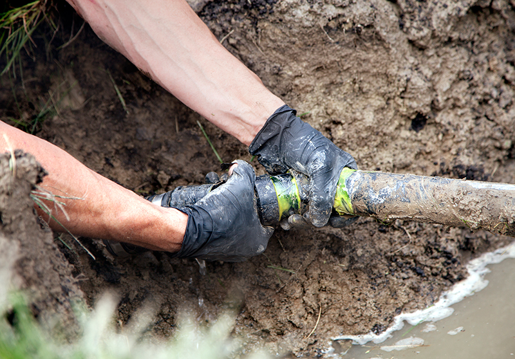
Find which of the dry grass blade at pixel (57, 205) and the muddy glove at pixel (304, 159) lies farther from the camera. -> The muddy glove
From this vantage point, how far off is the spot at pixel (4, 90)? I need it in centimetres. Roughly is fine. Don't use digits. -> Sixty-nine centimetres
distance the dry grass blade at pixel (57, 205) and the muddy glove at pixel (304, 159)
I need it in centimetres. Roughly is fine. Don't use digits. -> Thirty-one centimetres
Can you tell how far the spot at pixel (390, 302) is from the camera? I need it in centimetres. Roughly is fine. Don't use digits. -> Sixty-three centimetres
